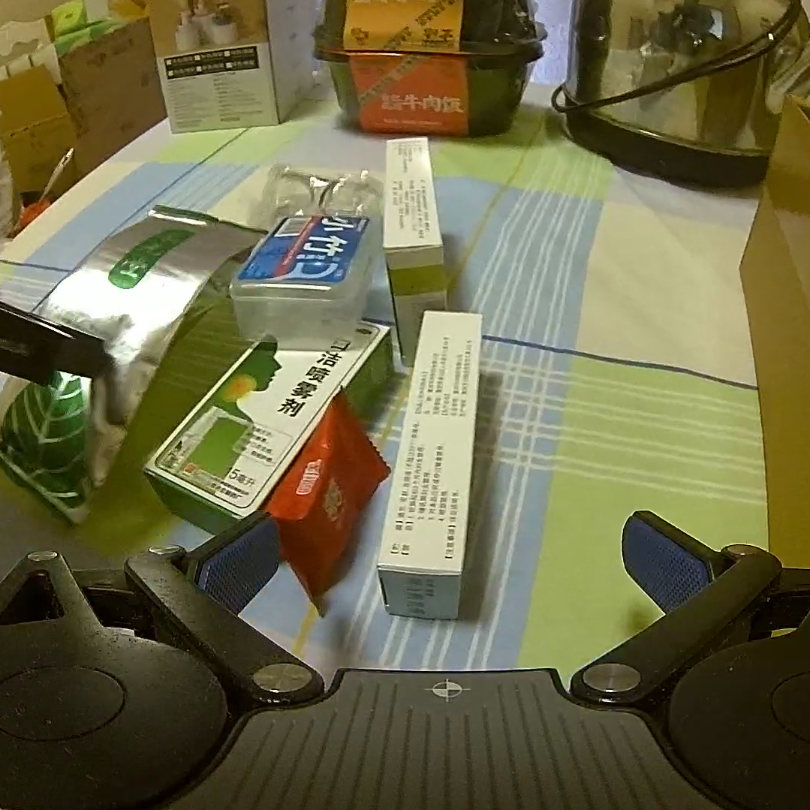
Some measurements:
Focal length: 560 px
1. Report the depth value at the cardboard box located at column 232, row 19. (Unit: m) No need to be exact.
That's 0.42 m.
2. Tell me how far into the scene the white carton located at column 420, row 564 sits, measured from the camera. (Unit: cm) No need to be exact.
I'd estimate 16 cm.
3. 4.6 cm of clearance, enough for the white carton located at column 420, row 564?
Yep.
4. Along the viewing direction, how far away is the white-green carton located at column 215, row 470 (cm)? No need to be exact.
Depth: 19 cm.
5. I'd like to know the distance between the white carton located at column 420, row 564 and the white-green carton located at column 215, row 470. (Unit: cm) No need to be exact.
~9 cm
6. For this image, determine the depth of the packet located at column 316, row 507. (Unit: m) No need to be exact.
Roughly 0.18 m from the viewpoint.
